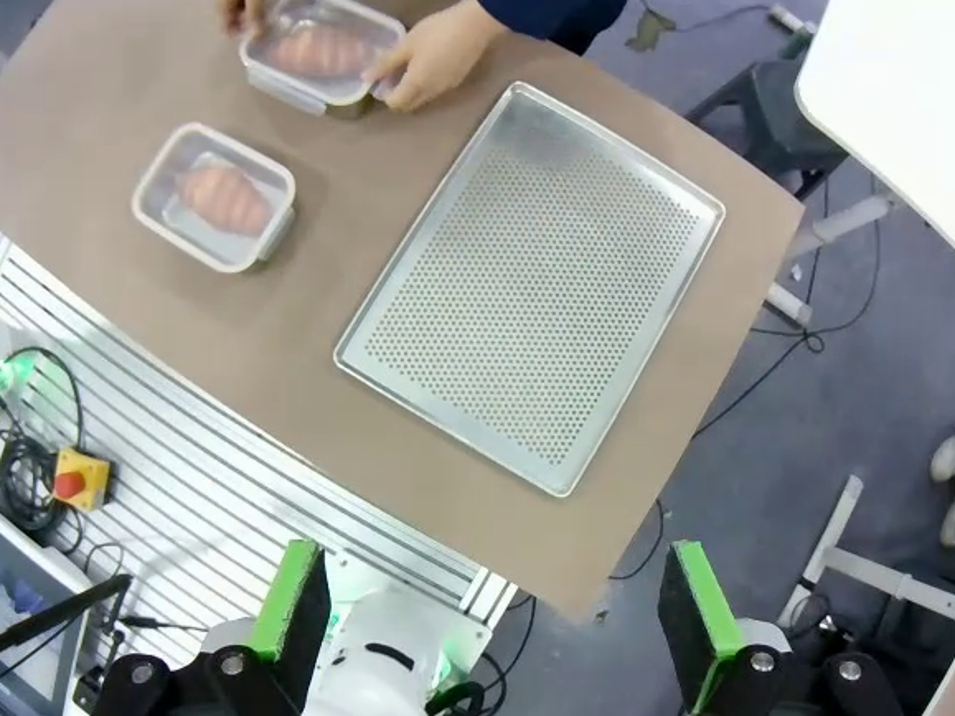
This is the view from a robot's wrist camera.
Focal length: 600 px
Is the perforated tray near (x=512, y=322) less broad than 16cm? nope
With the gripper camera fixed, should the container near (x=197, y=146) be shifted right or left to centre it horizontally? right
If the robot picked up the perforated tray near (x=512, y=322), which horizontal direction would it need to carry it to reach the bread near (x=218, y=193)? left
